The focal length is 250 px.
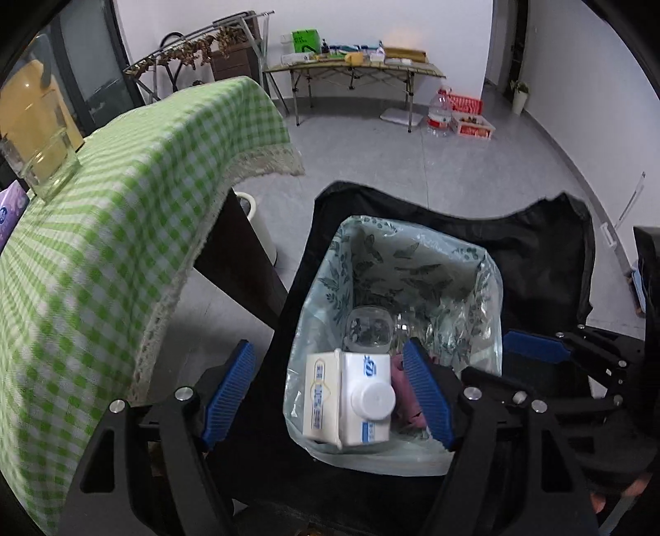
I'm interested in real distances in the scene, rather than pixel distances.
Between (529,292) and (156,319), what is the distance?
43.7 cm

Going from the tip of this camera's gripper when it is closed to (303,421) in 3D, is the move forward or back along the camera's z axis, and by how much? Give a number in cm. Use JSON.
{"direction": "forward", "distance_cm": 4.9}

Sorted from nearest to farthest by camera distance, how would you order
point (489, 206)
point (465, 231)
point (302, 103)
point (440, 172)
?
point (465, 231) < point (489, 206) < point (440, 172) < point (302, 103)

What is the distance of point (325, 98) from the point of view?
177.7 cm

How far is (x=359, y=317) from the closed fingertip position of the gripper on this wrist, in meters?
0.233

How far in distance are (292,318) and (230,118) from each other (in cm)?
34.1

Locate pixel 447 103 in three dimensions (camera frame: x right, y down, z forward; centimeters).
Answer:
(82.7, -122.2, 130.8)

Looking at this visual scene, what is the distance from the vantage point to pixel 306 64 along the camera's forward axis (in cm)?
123.2

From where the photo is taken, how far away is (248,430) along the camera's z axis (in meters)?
0.300

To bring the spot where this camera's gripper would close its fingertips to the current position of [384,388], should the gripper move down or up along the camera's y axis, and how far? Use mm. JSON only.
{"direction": "down", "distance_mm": 43}

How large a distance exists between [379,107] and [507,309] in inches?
80.43

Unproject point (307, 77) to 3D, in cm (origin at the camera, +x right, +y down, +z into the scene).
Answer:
(-16.2, -158.6, 152.7)

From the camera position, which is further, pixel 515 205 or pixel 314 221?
pixel 515 205

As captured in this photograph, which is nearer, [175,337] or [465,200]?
[175,337]

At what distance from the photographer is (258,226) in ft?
2.538

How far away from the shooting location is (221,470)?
248 mm

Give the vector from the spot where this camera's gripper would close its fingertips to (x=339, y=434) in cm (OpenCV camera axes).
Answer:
(0.8, 7.3, 2.1)

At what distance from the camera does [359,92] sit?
1672mm

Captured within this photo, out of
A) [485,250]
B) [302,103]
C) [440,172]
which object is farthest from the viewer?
[302,103]

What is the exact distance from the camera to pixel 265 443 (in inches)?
11.23

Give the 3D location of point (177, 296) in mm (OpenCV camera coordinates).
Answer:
(-119, 14, 176)

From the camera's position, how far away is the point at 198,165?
160mm

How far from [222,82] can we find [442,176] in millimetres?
1313

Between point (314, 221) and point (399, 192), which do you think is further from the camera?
point (399, 192)

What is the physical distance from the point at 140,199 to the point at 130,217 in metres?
0.013

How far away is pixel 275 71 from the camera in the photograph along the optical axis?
126.0cm

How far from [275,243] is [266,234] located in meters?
0.187
